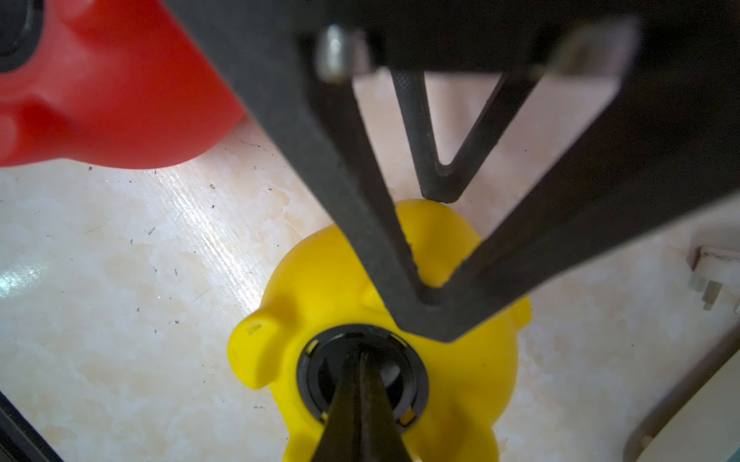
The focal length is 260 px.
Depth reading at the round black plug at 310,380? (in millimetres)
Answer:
Approx. 90 millimetres
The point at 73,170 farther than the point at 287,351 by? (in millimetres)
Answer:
Approx. 74 millimetres
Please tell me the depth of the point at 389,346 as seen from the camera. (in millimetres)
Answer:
Approx. 86 millimetres
